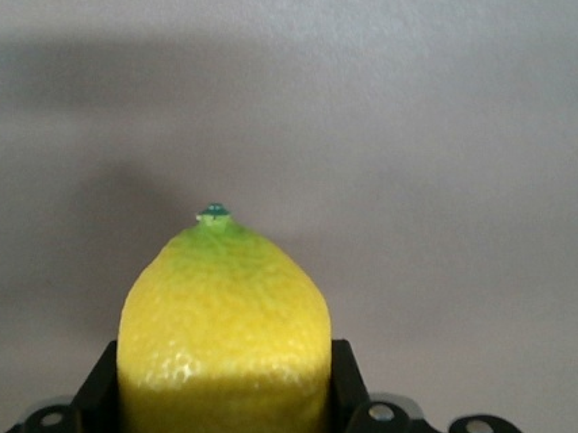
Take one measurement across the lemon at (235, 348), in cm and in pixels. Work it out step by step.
Real size ≈ 5.2 cm
Edge pixels: (118, 348), (329, 348)
Size in the image = 329 − 118 = 211 px
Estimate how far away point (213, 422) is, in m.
0.11
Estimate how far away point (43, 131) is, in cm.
21.4
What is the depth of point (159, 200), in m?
0.22
